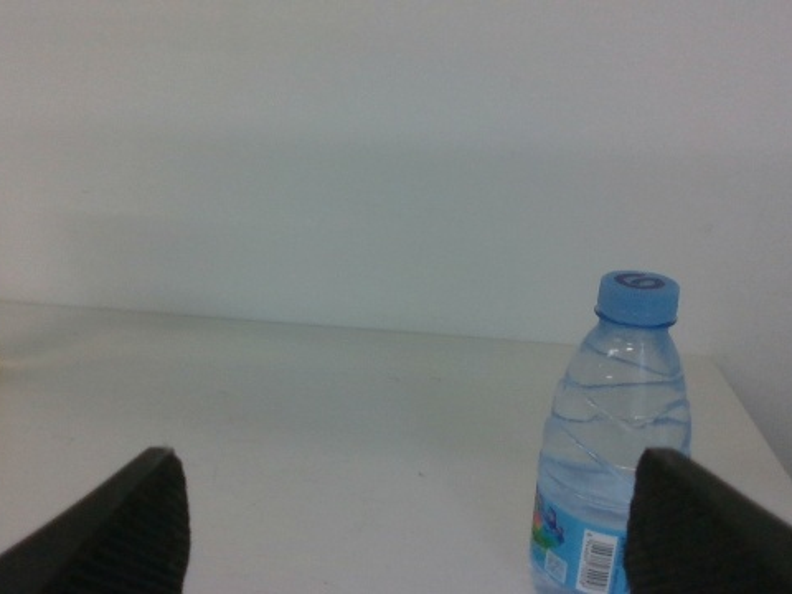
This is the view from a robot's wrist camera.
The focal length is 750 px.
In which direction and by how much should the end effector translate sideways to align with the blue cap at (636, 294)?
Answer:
9.9 cm to the right
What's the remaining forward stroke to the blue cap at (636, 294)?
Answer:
approx. 18.5 cm
